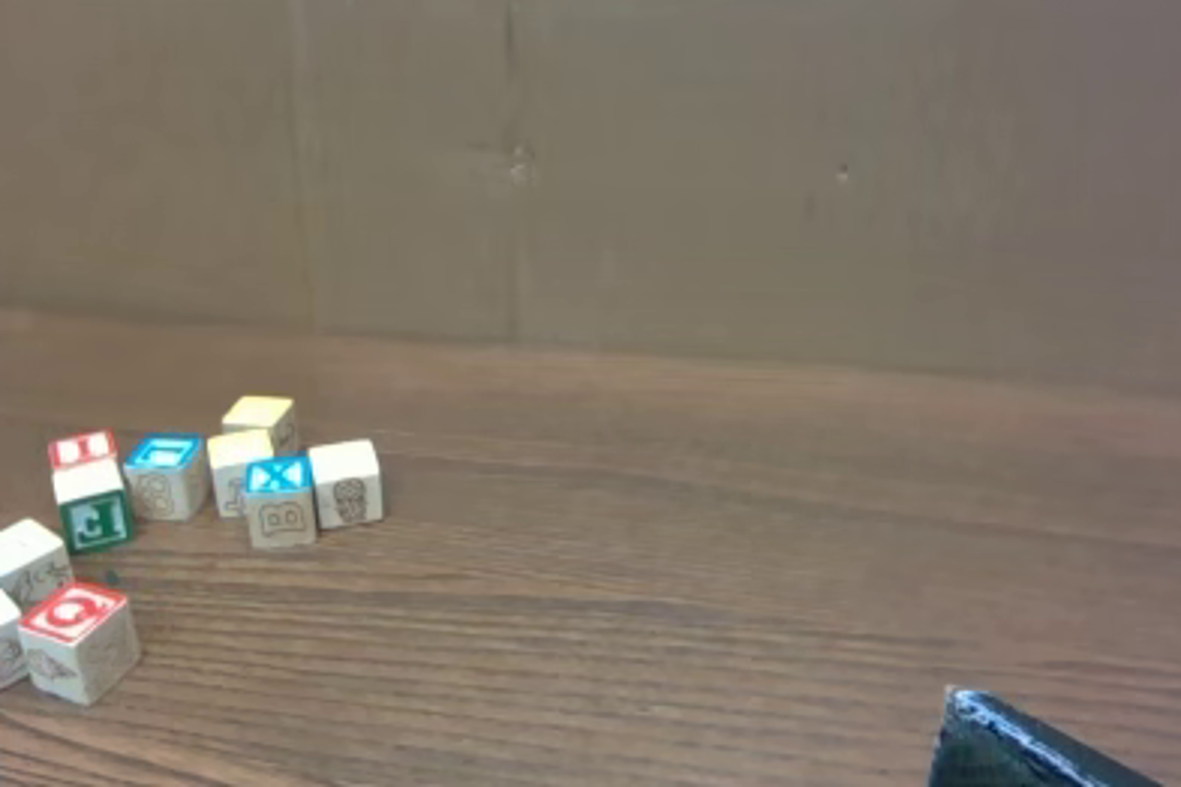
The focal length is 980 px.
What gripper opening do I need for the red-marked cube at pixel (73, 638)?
4.8 centimetres
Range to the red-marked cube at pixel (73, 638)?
35.5 centimetres
